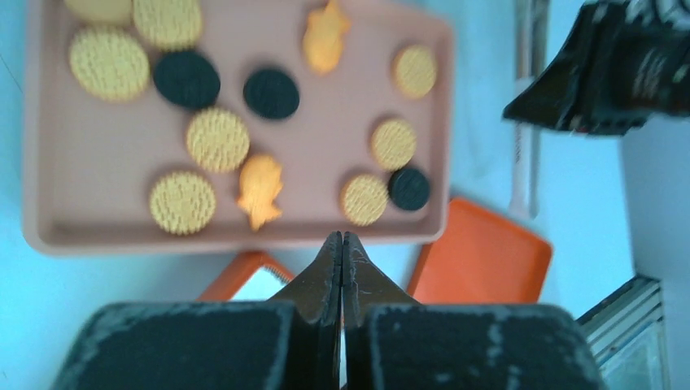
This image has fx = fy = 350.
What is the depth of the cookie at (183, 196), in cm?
27.2
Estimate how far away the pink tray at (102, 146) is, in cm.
27.9
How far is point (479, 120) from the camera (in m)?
0.418
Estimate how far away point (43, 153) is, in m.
0.232
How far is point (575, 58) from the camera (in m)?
0.275
